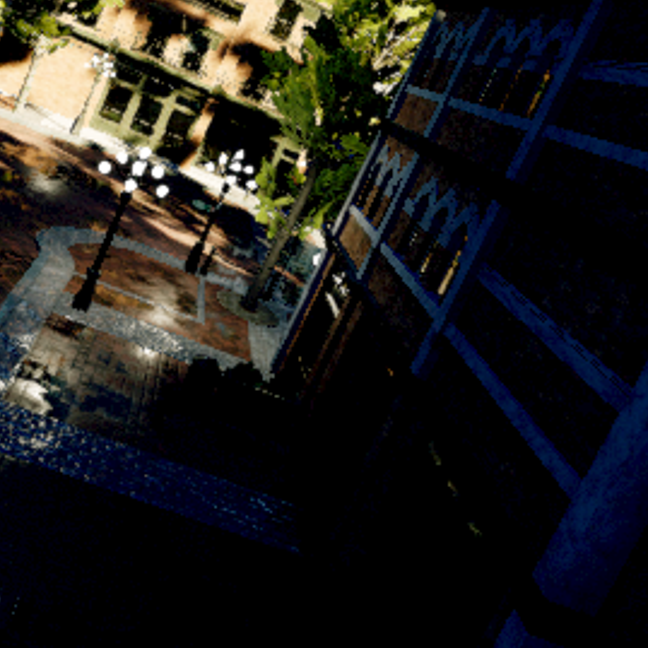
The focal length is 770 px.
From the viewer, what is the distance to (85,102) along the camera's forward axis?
30.5 m

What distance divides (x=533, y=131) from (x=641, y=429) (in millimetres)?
4539

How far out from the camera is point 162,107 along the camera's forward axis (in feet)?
111

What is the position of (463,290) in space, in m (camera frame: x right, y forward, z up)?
(1.76, 10.13, 0.52)

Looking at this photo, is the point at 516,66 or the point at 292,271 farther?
the point at 292,271

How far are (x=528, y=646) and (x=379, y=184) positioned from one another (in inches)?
397

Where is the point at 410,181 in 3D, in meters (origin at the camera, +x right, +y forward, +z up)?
(1.51, 13.50, 2.58)

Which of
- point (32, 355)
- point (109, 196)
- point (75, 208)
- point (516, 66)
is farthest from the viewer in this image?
point (109, 196)

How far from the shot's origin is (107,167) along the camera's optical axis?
15.1 metres

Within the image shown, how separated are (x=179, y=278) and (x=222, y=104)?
52.4 ft

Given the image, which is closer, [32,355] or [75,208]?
[32,355]

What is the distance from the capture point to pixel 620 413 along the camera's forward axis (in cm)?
663

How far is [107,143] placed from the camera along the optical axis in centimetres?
3238

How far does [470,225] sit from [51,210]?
14.7m

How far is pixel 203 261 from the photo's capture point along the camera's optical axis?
23.5 meters

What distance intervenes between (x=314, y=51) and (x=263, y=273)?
19.7ft

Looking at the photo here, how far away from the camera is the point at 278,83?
19641 mm

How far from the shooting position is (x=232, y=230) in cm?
2878

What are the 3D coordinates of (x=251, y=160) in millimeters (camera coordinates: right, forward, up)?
(-3521, 36070, 7998)

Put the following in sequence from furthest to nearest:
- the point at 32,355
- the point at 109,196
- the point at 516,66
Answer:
the point at 109,196 > the point at 32,355 > the point at 516,66

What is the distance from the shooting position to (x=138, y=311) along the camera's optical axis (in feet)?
57.2

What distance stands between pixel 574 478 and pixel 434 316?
157 inches

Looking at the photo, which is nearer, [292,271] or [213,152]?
[292,271]
